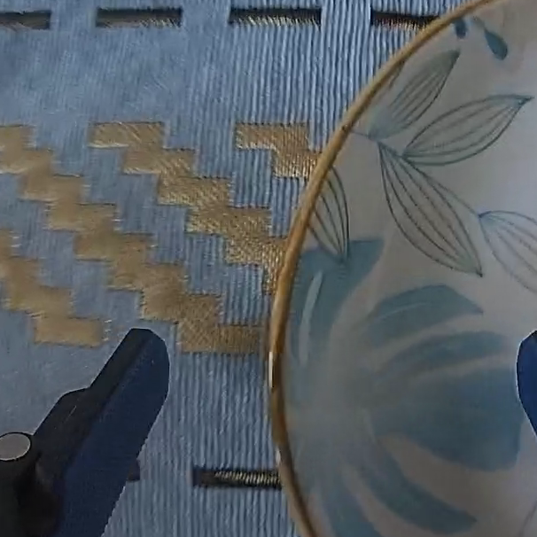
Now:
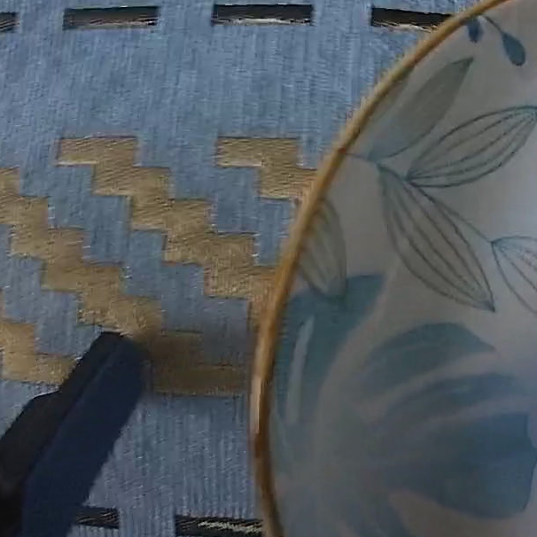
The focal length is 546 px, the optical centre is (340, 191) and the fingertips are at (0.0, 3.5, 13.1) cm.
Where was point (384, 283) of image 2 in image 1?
[383, 247]
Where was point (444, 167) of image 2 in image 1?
[435, 148]
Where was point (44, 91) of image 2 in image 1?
[78, 82]
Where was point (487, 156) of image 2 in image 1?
[474, 138]
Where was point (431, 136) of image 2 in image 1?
[423, 120]
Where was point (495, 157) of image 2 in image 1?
[482, 139]
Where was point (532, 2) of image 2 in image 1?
[513, 3]
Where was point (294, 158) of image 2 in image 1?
[304, 141]
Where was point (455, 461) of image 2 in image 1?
[450, 413]
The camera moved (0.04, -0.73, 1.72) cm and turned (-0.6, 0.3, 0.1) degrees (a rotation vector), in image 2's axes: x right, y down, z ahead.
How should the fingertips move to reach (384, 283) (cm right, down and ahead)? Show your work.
In image 1: (383, 247)
Lens distortion: small
Corrected for the turn = (383, 247) rotated by (0.6, -0.3, -0.1) degrees = (380, 241)
Disparity in y = 241 - 283 = -42 px
Pixels from centre = 241 - 191 = 50 px
Depth = (focal length * move down - pixels from centre * move ahead) / disparity = (546 * (-0.73) - 50 * 1.72) / (-42) = (-398.58 - 86) / (-42) = -484.58 / (-42) = 11.5 cm
Right of the camera = (x - centre x) * depth / focal length = (384 - 340) * 11.5 / 546 = 0.9 cm
Down from the camera = (y - centre y) * depth / focal length = (283 - 191) * 11.5 / 546 = 1.9 cm
Offset = (right, down, depth) - fingertips = (0.9, 1.9, 11.5) - (0.0, 3.5, 13.1) = (0.9, -1.6, -1.6) cm
Between the fingers? no
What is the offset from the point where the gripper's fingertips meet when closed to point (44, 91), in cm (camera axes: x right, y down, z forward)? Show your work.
In image 1: (78, 82)
Lens distortion: too large to triangulate
Depth ~ 13.1 cm
Right of the camera ~ -8.0 cm
Down from the camera ~ -2.7 cm
Offset = (right, down, depth) - fingertips = (-8.0, -2.7, 13.1) - (0.0, 3.5, 13.1) = (-8.0, -6.2, 0.0) cm
Between the fingers? no
